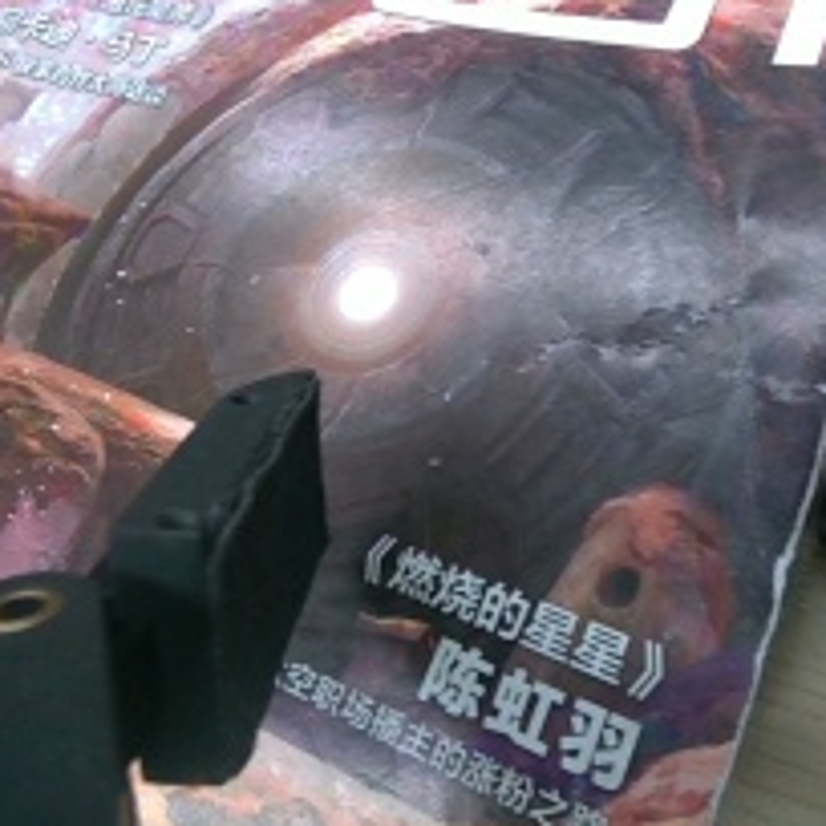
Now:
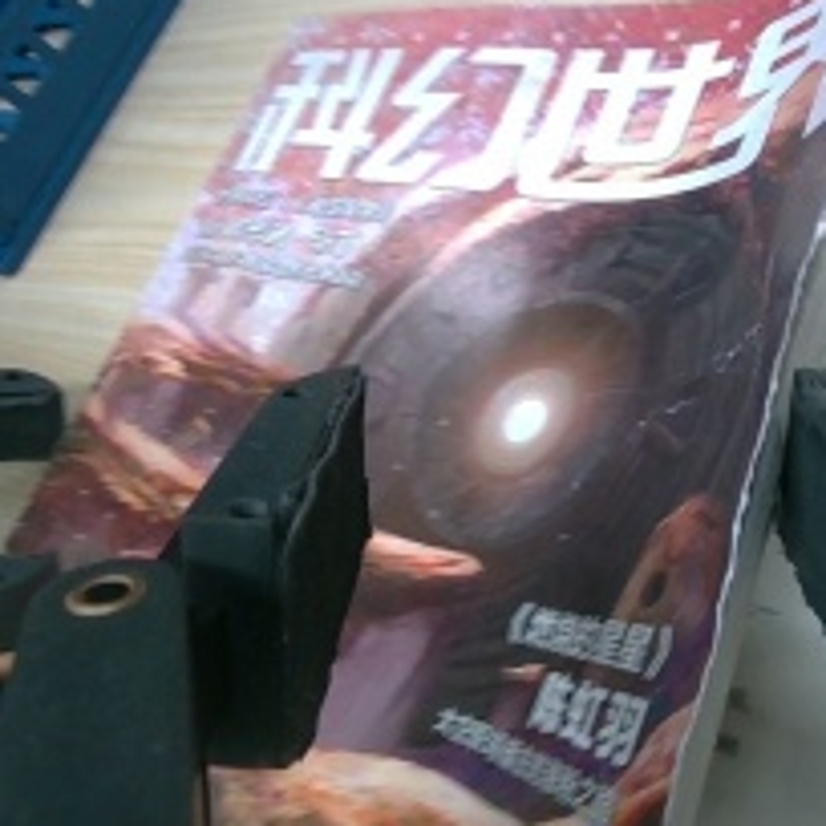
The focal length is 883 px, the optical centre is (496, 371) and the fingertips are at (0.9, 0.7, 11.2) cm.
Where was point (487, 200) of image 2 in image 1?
[333, 12]
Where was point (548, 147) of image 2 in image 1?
out of view
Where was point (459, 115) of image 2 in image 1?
out of view
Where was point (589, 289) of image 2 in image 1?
[455, 138]
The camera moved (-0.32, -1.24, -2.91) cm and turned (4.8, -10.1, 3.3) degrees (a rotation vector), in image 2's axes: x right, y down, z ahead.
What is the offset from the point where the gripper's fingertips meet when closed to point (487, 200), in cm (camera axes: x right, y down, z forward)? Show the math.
In image 1: (333, 12)
Lens distortion: small
With the camera's turn undone = (333, 12) rotated by (-4.8, 10.1, -3.3) degrees = (476, 106)
Shift in y = 106 - 200 = -94 px
Pixels from centre = 106 - 371 = -265 px
Depth = (focal length * move down - pixels from centre * move ahead) / shift = (883 * (-1.24) - (-265) * (-2.91)) / (-94) = (-1094.92 - 771.15) / (-94) = -1866.07 / (-94) = 19.9 cm
Right of the camera = (x - centre x) * depth / focal length = (487 - 496) * 19.9 / 883 = -0.2 cm
Down from the camera = (y - centre y) * depth / focal length = (200 - 371) * 19.9 / 883 = -3.9 cm
From the fingertips = (right, down, depth) - fingertips = (-0.2, -3.9, 19.9) - (0.9, 0.7, 11.2) = (-1.1, -4.6, 8.7) cm
If I closed now, would that point be between the fingertips? no
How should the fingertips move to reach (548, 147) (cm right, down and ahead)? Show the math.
In image 1: out of view, so can't triangulate
Estimated depth: about 19.9 cm
Right of the camera = (x - centre x) * depth / focal length = (548 - 496) * 19.9 / 883 = 1.2 cm
Down from the camera = (y - centre y) * depth / focal length = (147 - 371) * 19.9 / 883 = -5.0 cm
From the fingertips = (right, down, depth) - fingertips = (1.2, -5.0, 19.9) - (0.9, 0.7, 11.2) = (0.3, -5.7, 8.7) cm
If I closed now, would that point be between the fingertips? no
